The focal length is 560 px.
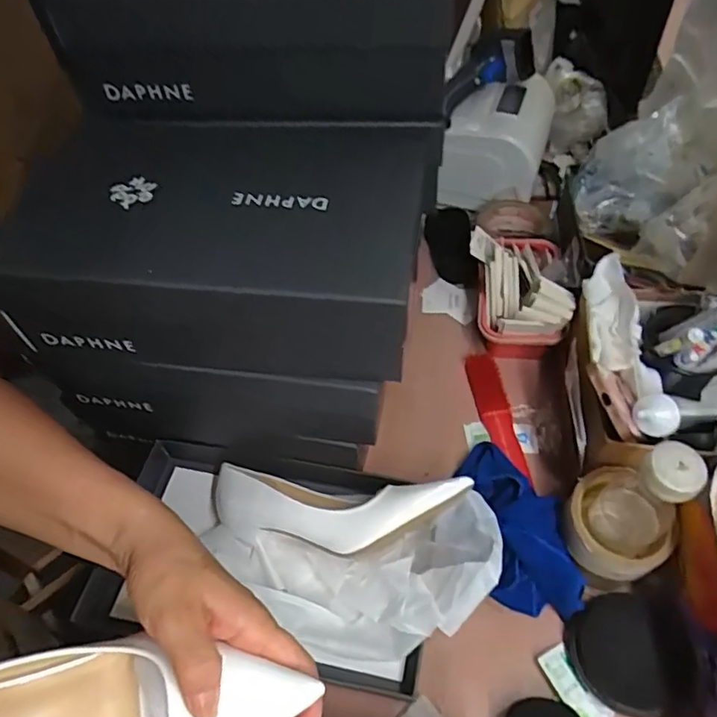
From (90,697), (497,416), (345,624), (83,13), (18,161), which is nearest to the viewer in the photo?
(90,697)

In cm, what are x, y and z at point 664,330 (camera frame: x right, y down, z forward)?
(31.2, -2.8, 56.2)

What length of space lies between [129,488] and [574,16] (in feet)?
3.584

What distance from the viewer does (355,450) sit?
1.726 feet

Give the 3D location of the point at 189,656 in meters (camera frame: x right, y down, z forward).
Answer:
(-0.083, 0.148, 0.281)

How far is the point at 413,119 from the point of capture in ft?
1.564

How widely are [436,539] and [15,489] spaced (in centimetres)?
33.4

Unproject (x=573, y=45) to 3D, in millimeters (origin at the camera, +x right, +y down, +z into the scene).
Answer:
(425, -617, 1106)

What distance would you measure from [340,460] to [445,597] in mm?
162

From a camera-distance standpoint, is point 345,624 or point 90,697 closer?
point 90,697

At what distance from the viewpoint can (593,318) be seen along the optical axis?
1.852ft

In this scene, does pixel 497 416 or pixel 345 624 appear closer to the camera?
pixel 345 624

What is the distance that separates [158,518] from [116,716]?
0.356ft

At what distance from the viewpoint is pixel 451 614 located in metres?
0.446

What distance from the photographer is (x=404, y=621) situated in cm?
45.7

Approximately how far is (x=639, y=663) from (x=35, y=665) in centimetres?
44.1

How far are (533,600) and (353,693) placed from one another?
0.176m

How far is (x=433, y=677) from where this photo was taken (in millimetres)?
489

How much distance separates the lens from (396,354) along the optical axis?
40.9 centimetres

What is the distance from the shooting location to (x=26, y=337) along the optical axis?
0.447 m

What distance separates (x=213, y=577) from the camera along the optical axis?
1.067ft

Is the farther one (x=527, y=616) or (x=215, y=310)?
(x=527, y=616)

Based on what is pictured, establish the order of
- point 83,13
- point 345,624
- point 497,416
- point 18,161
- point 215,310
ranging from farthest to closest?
1. point 18,161
2. point 497,416
3. point 345,624
4. point 83,13
5. point 215,310
